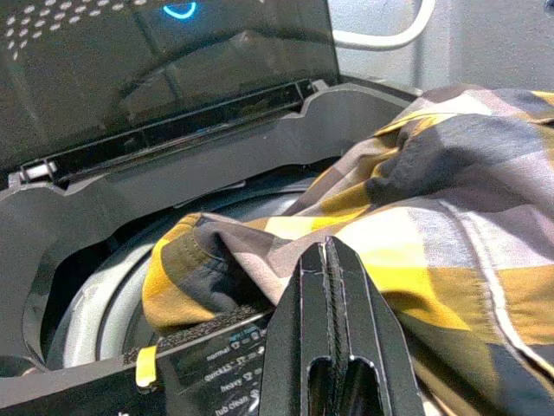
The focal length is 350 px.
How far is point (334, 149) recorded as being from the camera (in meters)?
0.48

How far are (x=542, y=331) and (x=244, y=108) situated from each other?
39.4 centimetres

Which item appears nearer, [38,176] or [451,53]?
[38,176]

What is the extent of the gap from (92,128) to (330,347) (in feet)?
1.34

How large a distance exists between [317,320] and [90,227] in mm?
406

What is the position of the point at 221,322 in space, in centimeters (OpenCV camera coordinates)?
(-2.1, 4.3, 13.0)

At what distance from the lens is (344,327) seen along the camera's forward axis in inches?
2.94

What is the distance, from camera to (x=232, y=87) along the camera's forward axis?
1.433ft

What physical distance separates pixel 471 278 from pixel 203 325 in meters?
0.10

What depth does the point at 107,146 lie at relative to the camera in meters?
0.40

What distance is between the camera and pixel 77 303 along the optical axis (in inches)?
15.81

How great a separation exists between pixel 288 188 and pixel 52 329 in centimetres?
32.5

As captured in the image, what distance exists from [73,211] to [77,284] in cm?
9.6

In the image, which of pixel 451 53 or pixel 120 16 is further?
pixel 451 53

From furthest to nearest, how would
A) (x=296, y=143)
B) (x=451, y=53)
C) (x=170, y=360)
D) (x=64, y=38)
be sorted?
1. (x=451, y=53)
2. (x=296, y=143)
3. (x=64, y=38)
4. (x=170, y=360)

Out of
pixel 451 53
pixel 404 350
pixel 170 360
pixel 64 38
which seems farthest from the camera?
pixel 451 53

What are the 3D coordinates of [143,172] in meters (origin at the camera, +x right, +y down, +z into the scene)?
(-0.155, -0.040, 0.409)

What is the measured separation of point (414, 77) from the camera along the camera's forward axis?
26.79 inches

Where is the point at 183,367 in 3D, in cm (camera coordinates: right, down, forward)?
(-3.4, 5.8, 12.6)

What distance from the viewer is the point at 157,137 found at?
1.355 feet

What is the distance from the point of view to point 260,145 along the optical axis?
440mm

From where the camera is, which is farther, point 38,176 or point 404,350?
point 38,176

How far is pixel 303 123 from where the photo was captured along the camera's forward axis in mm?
447
